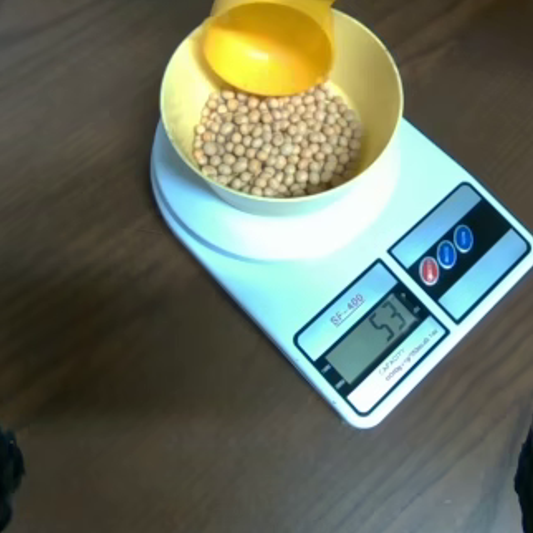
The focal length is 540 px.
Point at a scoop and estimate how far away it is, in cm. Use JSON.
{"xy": [270, 24], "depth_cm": 25.7}
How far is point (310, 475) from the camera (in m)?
0.275
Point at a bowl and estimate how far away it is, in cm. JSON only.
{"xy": [364, 78], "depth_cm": 28.9}
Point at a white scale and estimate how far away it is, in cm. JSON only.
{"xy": [364, 278], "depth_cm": 29.3}
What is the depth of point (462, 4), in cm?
39.4
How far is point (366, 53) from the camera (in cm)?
28.0
